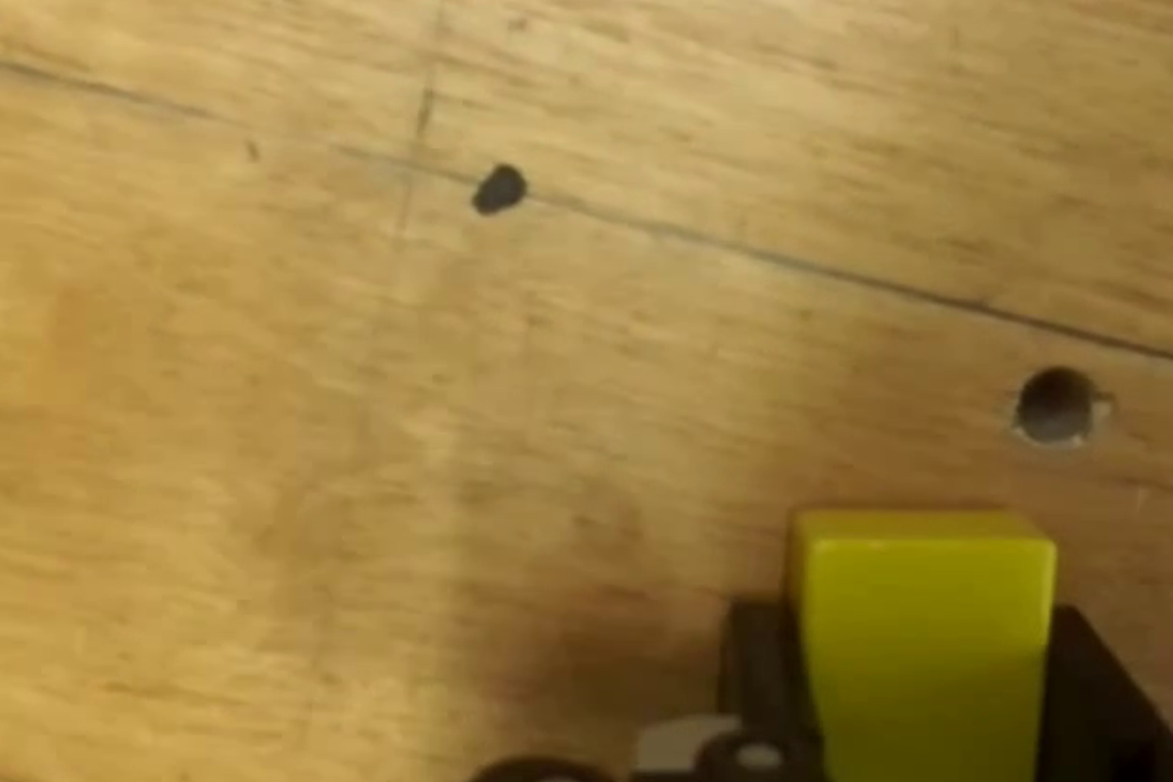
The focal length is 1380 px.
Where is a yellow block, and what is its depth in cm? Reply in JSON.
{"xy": [922, 587], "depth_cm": 15.3}
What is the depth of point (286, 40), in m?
0.154
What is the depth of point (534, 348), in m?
0.162
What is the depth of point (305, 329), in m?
0.162
